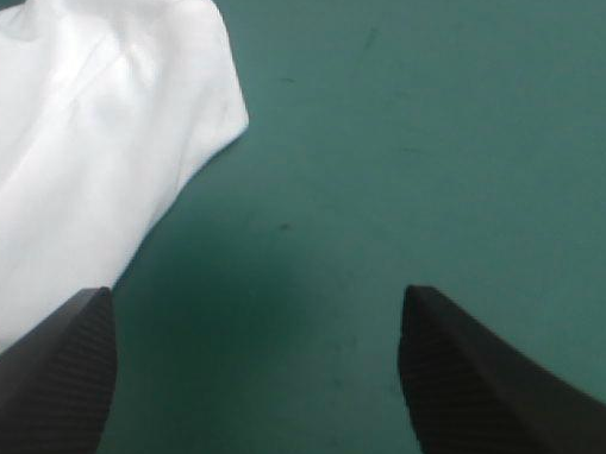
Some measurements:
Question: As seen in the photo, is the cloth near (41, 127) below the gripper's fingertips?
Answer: no

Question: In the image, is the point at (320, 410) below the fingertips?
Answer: yes

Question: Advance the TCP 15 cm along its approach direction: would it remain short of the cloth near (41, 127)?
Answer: no

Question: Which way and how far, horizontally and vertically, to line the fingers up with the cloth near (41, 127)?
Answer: 7.6 cm left, 1.4 cm up

